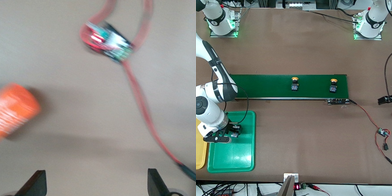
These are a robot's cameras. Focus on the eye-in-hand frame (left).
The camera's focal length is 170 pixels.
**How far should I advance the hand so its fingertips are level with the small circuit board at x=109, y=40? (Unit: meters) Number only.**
0.087

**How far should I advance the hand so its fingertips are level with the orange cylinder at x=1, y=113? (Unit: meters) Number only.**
0.056

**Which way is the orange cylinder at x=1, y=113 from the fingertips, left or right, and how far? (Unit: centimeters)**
12.5 to the left

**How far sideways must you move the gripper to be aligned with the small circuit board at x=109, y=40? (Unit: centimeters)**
1.2 to the right

